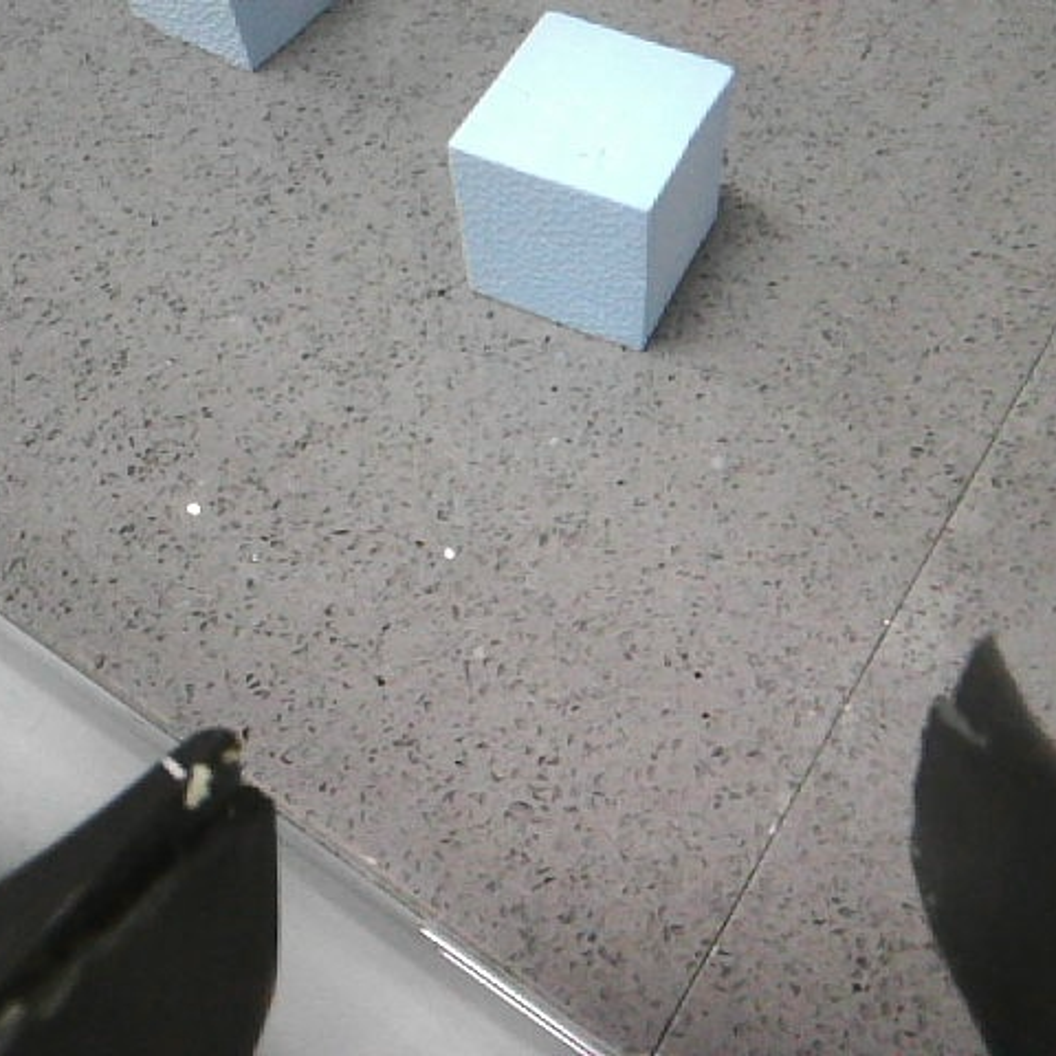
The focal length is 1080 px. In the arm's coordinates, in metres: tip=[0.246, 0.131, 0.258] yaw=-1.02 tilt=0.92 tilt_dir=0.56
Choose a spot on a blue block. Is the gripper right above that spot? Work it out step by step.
Blue block: at (586, 155)
Where the gripper would land: (605, 1002)
Offset right in the picture ≈ 0.003 m
Offset up in the picture ≈ 0.193 m
Picture right, in the arm's axes = (cos(yaw), sin(yaw)) = (cos(-1.02), sin(-1.02)) = (0.523, -0.852)
Picture up, in the arm's axes = (-sin(yaw), cos(yaw)) = (0.852, 0.523)
Move = offset right · picture right + offset up · picture up = 0.003 · (0.523, -0.852) + 0.193 · (0.852, 0.523) = (0.166, 0.098) m
New position = tip + move = (0.246, 0.131) + (0.166, 0.098) = (0.412, 0.229) m
Length of the move = √(0.166² + 0.098²) = 0.193 m
Lined up (within 0.02 m)? 0.193 ≥ 0.02, so no
